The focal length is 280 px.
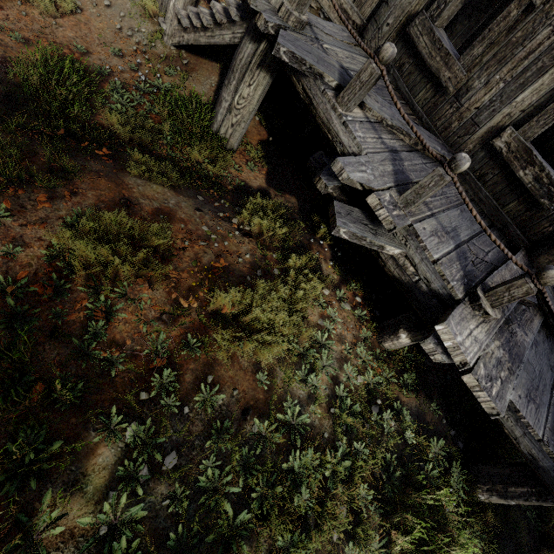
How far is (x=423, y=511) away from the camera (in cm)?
329

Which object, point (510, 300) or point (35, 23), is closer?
point (510, 300)

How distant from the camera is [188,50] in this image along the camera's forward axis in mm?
5859

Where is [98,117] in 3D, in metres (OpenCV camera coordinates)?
(-2.89, -2.58, 4.51)

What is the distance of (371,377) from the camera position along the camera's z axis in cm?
377

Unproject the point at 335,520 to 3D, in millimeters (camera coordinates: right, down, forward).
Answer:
(571, 2381, 2733)

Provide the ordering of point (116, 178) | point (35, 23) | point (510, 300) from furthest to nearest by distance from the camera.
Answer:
point (35, 23) → point (116, 178) → point (510, 300)

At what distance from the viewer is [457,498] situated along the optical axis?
3.45 meters

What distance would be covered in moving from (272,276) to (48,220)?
2.52m

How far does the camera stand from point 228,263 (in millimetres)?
3641

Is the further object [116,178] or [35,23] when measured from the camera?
[35,23]

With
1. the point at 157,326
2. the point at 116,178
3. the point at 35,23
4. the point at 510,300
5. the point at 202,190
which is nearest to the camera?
the point at 157,326

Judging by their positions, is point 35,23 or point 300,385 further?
point 35,23

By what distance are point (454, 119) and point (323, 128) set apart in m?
2.54

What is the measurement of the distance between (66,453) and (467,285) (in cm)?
424

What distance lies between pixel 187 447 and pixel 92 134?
451cm

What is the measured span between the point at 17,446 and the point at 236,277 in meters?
2.38

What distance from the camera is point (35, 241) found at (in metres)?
2.62

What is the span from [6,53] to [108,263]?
445 centimetres

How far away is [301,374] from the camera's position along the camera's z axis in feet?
10.6

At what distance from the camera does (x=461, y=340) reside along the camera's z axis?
2852 mm

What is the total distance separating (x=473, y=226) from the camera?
4230 millimetres

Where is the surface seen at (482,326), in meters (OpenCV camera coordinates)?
(2.32, 0.56, 3.15)
